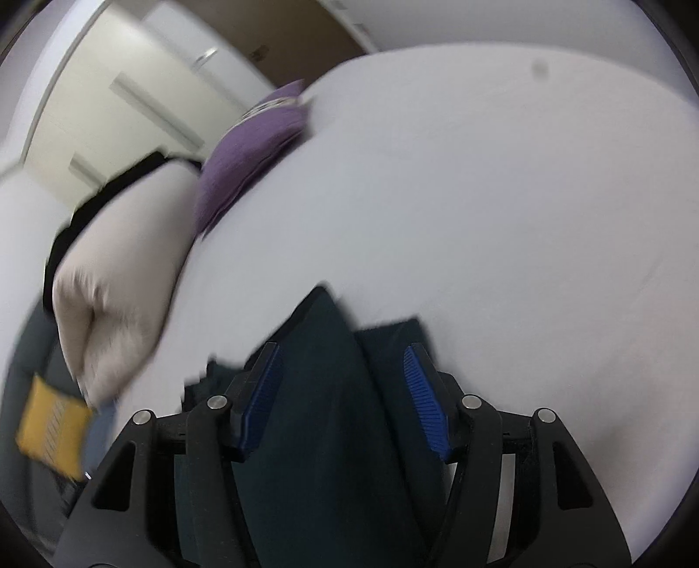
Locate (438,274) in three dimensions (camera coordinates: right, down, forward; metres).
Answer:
(0.066, -0.006, 0.171)

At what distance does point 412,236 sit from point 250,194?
42.4 cm

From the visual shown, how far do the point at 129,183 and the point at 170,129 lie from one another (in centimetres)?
140.4

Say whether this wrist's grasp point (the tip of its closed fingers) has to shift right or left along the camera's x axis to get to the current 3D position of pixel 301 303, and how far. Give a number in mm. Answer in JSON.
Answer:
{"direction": "left", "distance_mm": 37}

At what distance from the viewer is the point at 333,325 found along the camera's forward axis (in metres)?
0.21

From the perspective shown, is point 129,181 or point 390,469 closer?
point 390,469

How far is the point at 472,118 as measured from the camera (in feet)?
0.68

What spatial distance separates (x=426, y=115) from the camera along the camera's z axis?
0.26 metres

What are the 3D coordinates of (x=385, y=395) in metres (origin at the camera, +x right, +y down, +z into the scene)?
(0.029, 0.072, 0.158)

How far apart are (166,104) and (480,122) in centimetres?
233.5

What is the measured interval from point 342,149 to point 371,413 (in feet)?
1.08

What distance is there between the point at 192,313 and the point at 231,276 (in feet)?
0.47

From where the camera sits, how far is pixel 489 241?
15.4cm

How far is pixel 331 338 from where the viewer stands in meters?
0.20

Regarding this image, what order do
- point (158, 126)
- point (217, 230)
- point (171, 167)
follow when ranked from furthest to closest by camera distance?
point (158, 126) > point (171, 167) > point (217, 230)

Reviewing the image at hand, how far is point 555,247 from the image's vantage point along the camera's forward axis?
12.1cm

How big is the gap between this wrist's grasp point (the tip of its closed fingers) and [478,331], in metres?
0.08

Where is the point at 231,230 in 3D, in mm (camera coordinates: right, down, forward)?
(-217, -106, 493)

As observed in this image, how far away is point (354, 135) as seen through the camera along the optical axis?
0.34 metres

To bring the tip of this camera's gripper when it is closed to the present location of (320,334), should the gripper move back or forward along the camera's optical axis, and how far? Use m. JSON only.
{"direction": "forward", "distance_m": 0.083}

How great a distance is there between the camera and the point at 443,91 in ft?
0.84

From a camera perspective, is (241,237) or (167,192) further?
(167,192)

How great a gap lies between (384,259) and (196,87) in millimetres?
2323

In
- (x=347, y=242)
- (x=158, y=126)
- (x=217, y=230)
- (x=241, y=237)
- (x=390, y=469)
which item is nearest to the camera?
(x=390, y=469)

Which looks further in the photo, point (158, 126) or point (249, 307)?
point (158, 126)

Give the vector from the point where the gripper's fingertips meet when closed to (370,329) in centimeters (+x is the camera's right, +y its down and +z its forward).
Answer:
(2.0, -0.4, 5.8)

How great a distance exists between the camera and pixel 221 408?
0.07 meters
